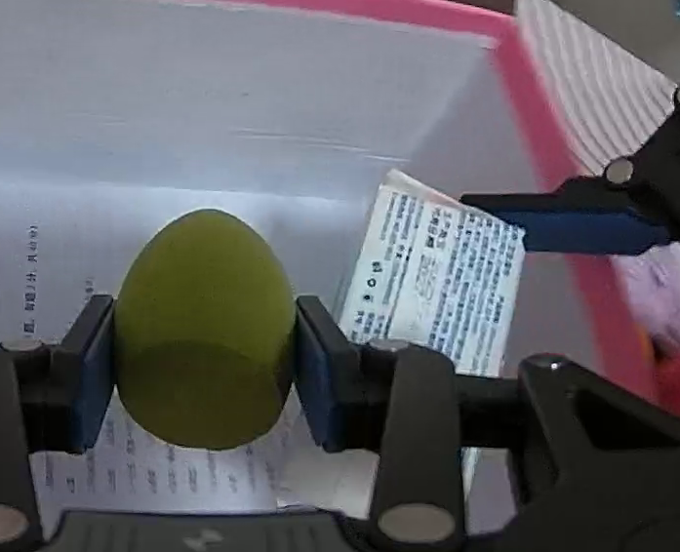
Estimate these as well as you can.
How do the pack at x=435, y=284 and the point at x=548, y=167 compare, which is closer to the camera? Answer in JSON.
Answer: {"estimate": "pack at x=435, y=284"}
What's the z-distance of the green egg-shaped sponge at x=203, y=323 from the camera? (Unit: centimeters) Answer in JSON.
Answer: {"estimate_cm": 13.3}
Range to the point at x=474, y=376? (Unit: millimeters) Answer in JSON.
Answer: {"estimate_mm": 109}
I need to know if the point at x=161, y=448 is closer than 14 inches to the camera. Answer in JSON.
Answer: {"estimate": true}
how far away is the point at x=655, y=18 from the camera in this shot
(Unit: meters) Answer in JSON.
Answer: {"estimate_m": 0.942}
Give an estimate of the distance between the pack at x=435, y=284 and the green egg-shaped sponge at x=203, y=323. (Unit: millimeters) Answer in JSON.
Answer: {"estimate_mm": 55}
